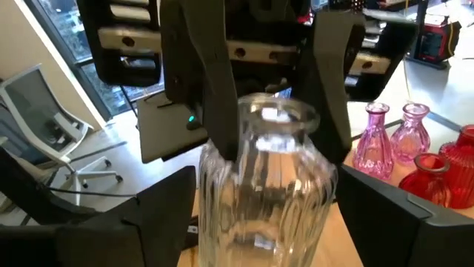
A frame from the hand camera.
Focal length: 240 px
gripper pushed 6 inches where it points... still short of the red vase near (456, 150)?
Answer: yes
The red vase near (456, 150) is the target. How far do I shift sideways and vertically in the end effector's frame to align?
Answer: right: 28.4 centimeters; down: 8.1 centimeters
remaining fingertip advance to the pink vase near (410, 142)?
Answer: 29.7 centimeters
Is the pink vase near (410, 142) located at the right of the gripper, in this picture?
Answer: yes
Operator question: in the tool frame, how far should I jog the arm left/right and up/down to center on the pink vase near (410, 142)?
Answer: right: 28.9 centimeters; down: 10.7 centimeters
